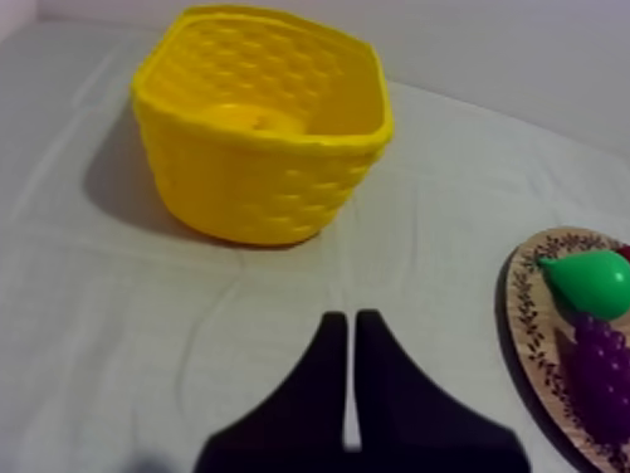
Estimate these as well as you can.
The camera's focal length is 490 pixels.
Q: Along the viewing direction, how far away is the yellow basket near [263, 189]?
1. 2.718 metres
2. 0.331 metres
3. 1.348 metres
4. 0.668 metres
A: 2
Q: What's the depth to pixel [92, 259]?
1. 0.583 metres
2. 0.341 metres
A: 2
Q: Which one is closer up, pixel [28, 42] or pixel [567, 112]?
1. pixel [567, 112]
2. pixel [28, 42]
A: 2
